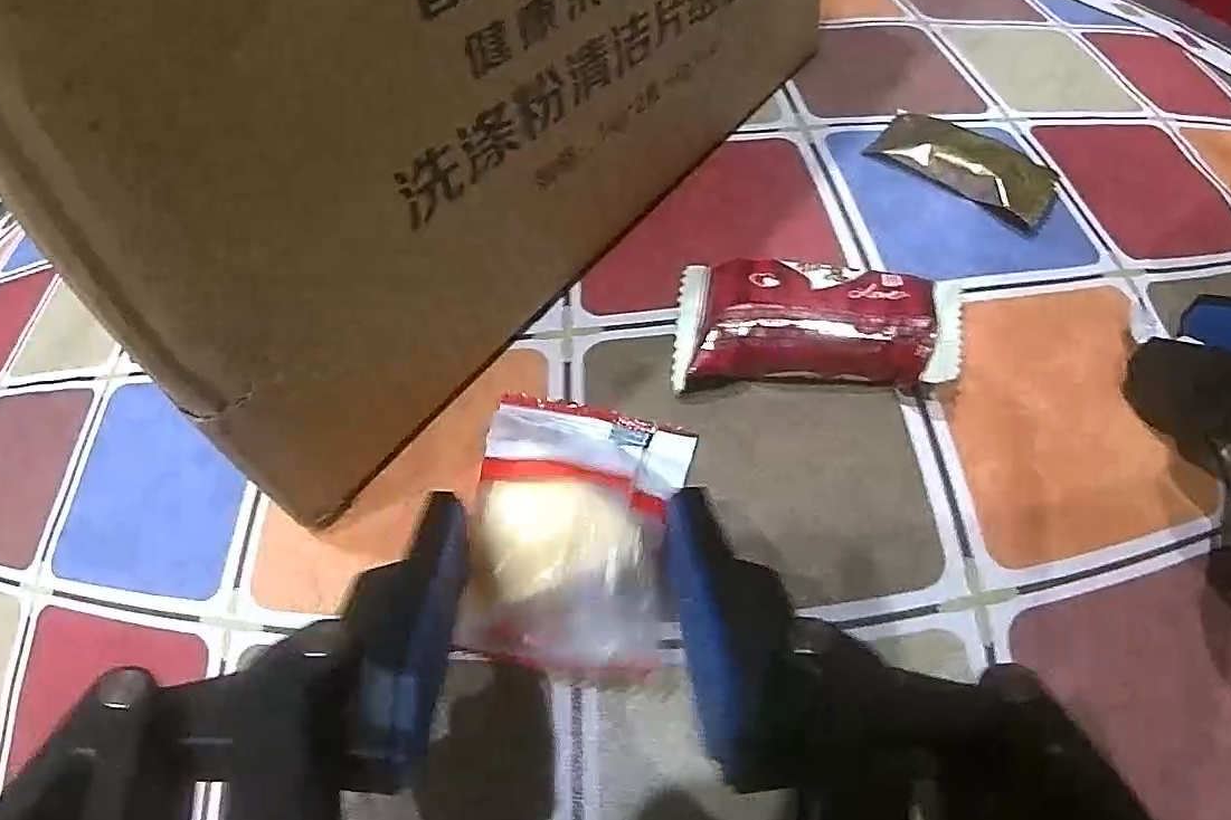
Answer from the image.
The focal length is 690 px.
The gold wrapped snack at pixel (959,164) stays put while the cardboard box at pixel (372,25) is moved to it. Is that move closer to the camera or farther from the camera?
farther
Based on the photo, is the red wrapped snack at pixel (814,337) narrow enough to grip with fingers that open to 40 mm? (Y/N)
Y
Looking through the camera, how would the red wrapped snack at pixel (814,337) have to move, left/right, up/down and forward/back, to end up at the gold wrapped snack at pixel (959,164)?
right by 60 mm; up by 48 mm; forward by 33 mm
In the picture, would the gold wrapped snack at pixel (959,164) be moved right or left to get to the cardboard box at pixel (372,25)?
left
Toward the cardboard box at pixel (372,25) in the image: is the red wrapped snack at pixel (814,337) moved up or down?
up
